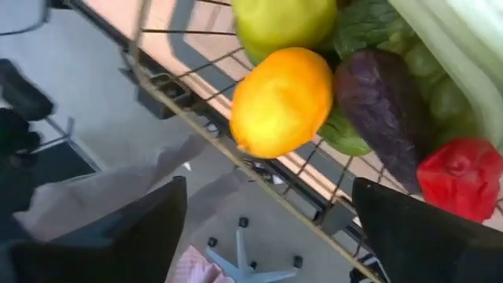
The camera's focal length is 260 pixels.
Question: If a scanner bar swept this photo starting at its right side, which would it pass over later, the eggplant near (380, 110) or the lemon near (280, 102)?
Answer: the lemon

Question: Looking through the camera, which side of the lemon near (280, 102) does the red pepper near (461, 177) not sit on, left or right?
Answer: left

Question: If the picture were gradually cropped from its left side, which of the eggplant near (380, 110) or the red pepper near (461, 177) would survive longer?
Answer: the red pepper

